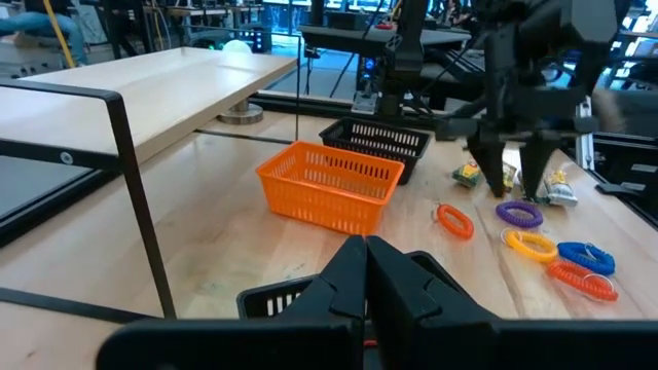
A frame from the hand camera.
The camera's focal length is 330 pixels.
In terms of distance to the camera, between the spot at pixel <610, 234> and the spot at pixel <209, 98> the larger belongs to the spot at pixel <610, 234>.
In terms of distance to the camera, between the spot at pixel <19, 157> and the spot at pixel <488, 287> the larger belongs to the spot at pixel <488, 287>.
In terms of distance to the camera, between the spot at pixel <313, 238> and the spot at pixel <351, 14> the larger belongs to the spot at pixel <351, 14>.
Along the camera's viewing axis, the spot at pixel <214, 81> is 14 inches out.
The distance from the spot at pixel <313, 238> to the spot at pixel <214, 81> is 8 inches.
